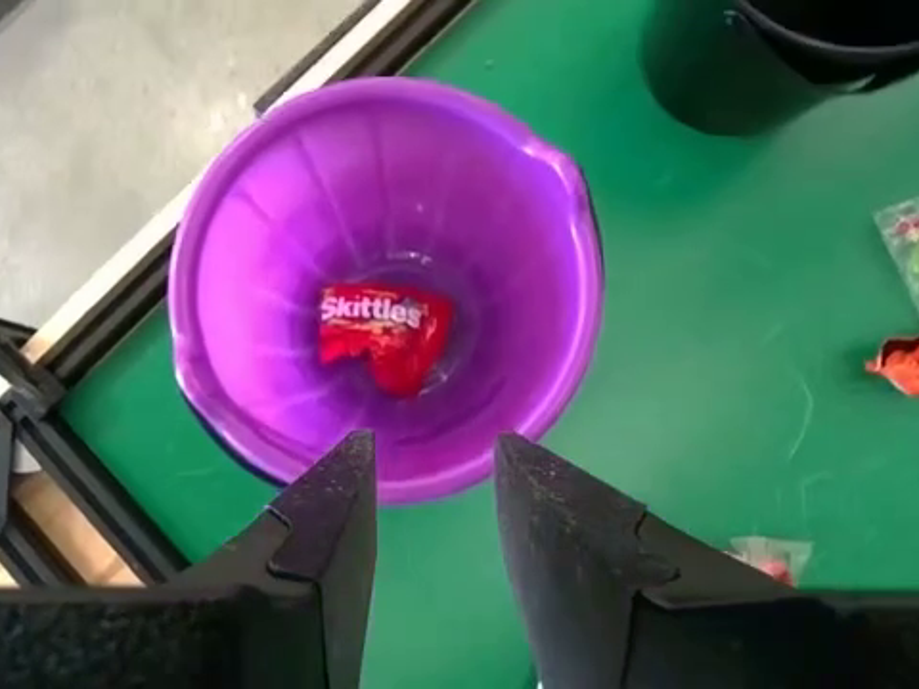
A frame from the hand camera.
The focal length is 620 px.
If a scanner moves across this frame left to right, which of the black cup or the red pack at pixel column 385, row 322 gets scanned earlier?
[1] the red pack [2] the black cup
[1]

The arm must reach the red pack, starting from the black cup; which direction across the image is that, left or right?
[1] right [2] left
[2]

